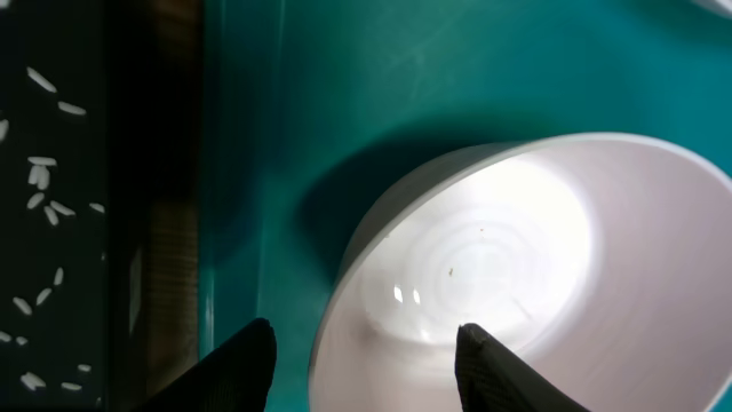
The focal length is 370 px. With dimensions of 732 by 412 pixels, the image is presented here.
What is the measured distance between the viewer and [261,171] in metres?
0.11

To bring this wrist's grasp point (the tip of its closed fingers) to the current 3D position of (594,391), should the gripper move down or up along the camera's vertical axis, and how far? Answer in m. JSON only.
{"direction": "down", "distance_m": 0.029}

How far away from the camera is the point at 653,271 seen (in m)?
0.11

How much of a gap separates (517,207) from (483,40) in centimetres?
5.4

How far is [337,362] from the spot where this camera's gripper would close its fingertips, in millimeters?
22

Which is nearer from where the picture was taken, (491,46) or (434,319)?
(491,46)

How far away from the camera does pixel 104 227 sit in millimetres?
112

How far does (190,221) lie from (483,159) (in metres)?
0.09

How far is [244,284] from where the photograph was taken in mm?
125

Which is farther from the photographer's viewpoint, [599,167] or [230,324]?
[230,324]

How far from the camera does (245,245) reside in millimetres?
120

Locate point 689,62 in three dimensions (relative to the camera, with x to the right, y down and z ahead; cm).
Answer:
(10.6, -4.8, 12.1)

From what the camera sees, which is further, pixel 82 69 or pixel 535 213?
pixel 535 213

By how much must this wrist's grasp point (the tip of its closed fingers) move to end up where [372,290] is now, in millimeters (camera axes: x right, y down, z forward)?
(3, -5, 32)

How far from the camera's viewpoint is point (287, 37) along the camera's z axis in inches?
4.02

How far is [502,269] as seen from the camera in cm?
13.2

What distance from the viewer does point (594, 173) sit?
0.11 meters

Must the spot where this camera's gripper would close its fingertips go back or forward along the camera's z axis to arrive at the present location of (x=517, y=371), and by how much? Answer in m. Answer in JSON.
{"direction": "back", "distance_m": 0.028}

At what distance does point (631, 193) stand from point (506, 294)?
5.3 centimetres

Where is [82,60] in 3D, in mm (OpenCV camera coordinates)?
(-75, -39, 97)

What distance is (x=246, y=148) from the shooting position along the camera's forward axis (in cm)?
11.1

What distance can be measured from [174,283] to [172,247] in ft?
0.04

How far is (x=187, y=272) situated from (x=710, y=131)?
189 mm

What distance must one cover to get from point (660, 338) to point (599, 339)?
19mm

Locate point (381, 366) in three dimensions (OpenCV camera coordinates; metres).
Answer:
(0.005, 0.055, 0.129)
